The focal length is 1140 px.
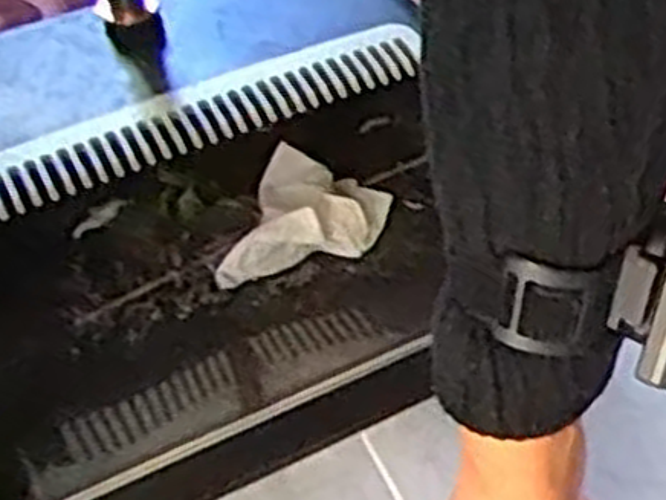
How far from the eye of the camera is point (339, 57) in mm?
562

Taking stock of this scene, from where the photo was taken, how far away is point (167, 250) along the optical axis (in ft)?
1.956

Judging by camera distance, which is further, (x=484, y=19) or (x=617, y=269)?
(x=617, y=269)

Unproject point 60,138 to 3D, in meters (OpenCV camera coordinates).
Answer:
(-0.116, -0.049, 0.543)

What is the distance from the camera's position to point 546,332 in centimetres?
35.4

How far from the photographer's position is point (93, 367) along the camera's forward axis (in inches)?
22.01

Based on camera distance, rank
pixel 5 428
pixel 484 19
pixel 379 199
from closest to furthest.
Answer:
pixel 484 19 < pixel 5 428 < pixel 379 199

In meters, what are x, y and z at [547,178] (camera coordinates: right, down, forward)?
(0.060, -0.020, 0.317)

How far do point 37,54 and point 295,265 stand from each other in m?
0.158

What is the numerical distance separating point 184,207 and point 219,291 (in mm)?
55

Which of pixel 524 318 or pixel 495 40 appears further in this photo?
pixel 524 318

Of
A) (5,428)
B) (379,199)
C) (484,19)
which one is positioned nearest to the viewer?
(484,19)

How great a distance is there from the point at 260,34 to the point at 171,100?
0.220 ft

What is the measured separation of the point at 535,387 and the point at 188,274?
26.0cm

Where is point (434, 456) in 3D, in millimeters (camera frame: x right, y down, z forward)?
(46, 93, 516)

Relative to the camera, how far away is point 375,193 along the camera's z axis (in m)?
0.594

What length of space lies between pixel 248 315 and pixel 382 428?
0.095 metres

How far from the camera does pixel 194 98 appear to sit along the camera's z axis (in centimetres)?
54.8

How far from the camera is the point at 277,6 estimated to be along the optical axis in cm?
60.3

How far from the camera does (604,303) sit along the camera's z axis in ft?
1.164

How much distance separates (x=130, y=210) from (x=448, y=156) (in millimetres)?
311

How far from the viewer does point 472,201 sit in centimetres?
33.7

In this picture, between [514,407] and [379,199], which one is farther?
[379,199]
